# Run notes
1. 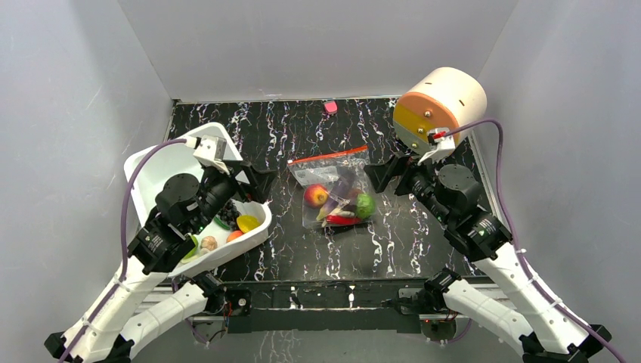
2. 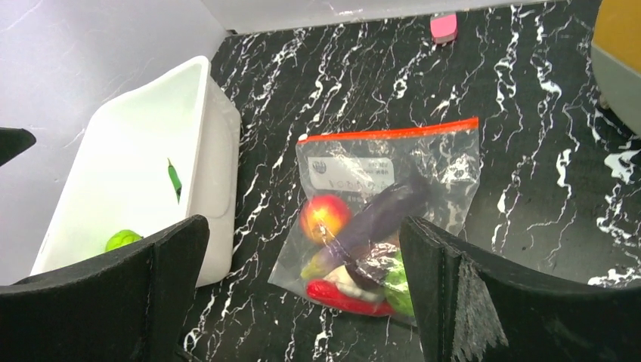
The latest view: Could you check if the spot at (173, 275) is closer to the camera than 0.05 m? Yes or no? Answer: no
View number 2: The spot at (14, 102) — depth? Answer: 0.598 m
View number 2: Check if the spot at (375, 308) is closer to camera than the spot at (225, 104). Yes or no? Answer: yes
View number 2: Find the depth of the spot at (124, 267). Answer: 0.086 m
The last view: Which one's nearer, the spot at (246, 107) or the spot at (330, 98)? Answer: the spot at (330, 98)
